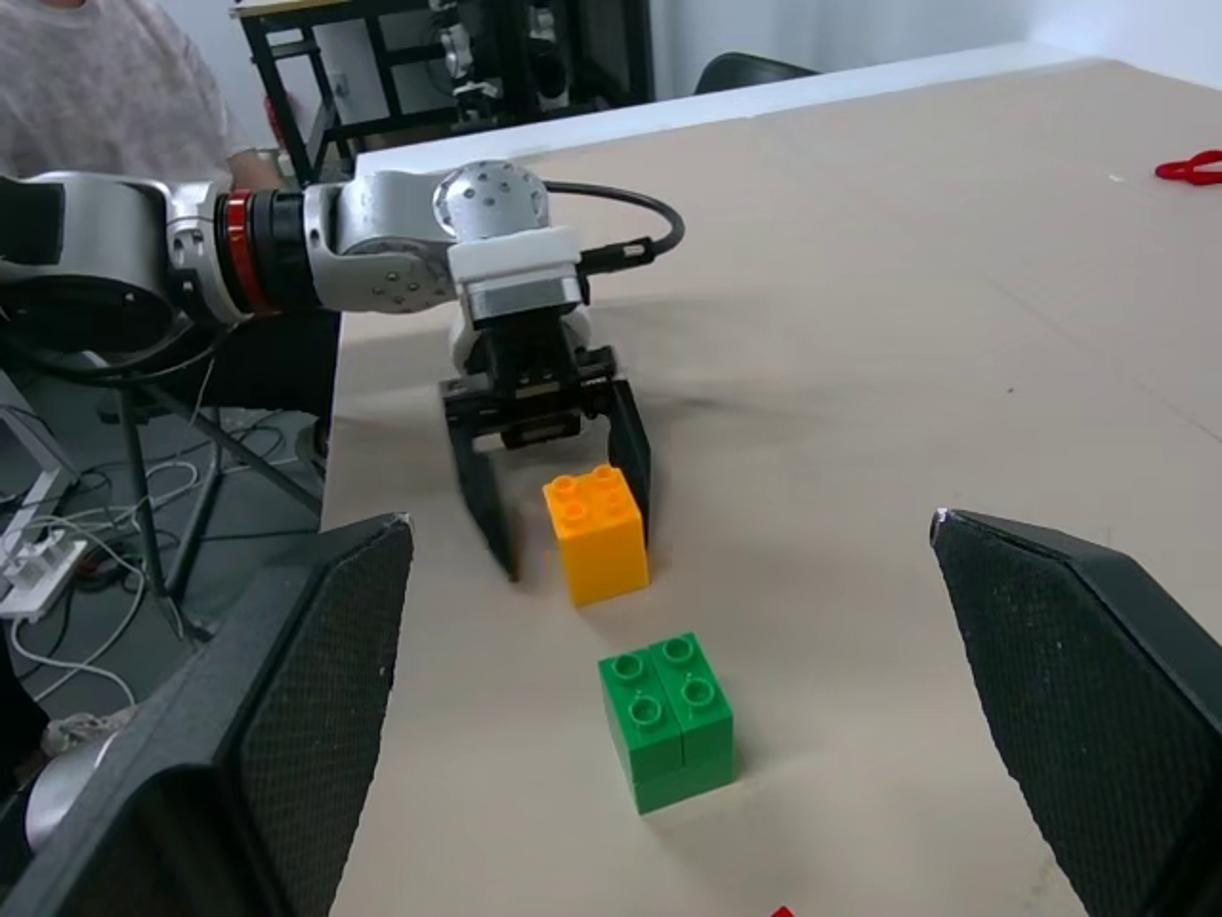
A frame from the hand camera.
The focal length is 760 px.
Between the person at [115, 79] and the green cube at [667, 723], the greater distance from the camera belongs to the person.
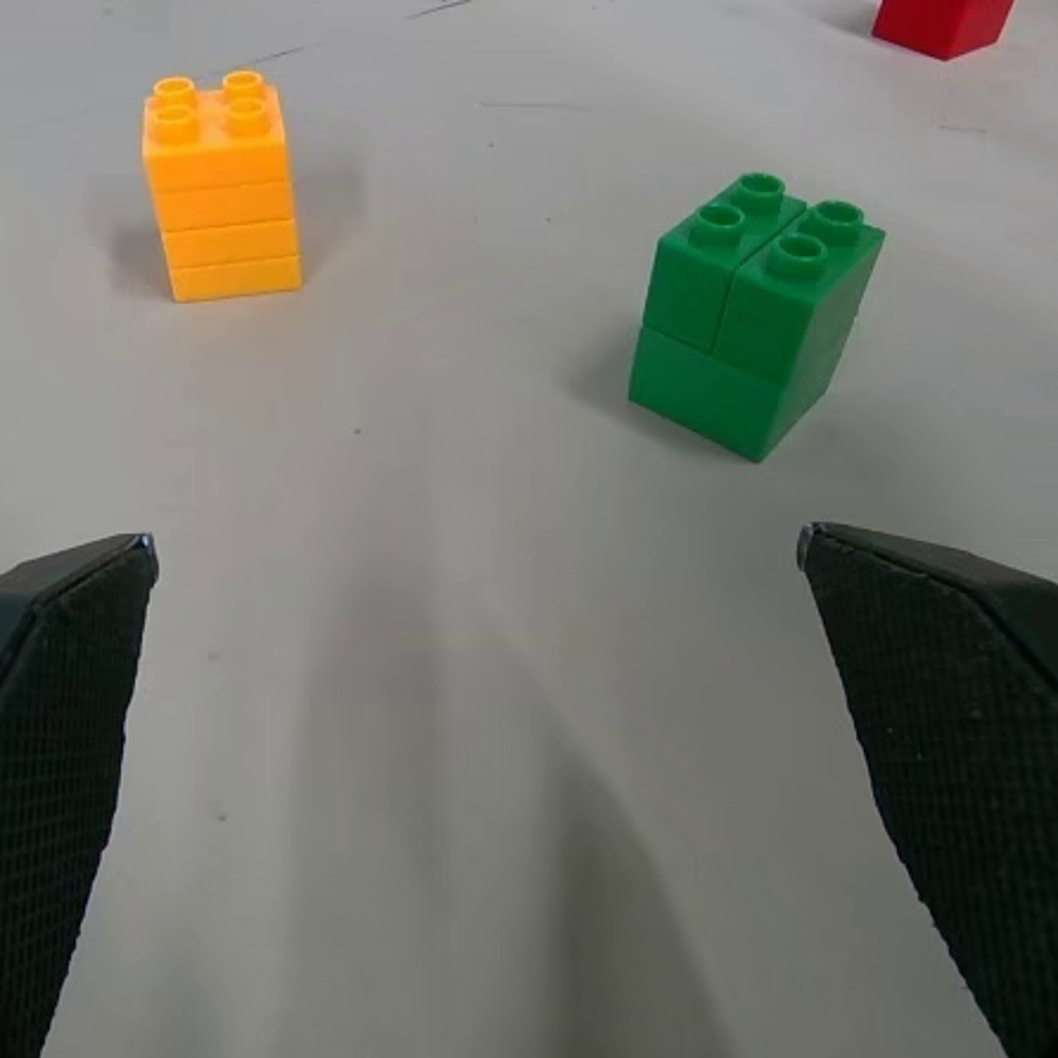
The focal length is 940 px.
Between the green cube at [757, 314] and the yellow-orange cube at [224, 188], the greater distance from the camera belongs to the yellow-orange cube.
